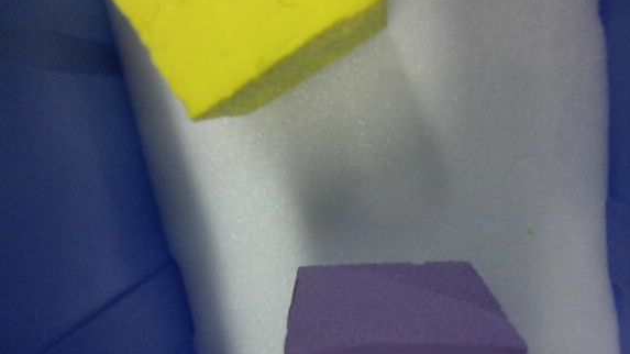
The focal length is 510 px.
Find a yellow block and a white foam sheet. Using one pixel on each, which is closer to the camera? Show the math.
Yellow block: pixel (233, 31), depth ~ 12.9 cm
White foam sheet: pixel (448, 141), depth ~ 18.7 cm
Depths: 12.9 < 18.7
Closer: yellow block
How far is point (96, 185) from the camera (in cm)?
16.8
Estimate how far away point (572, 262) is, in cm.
19.3
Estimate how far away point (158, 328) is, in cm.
18.8
